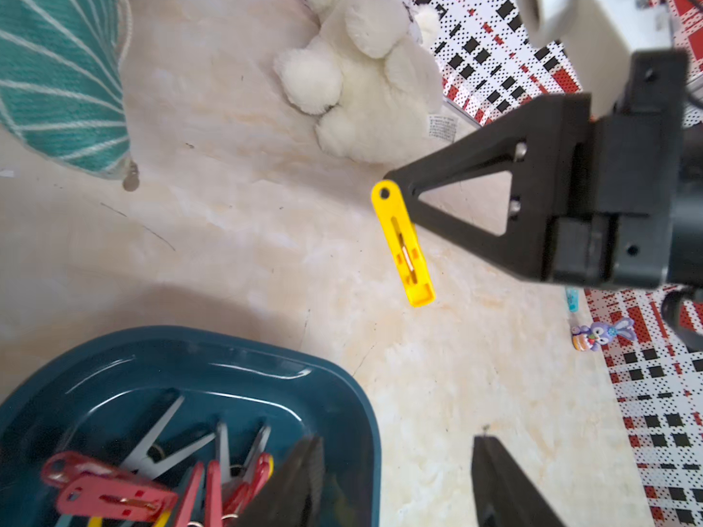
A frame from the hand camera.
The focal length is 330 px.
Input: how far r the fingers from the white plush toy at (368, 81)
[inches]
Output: 12.0 inches
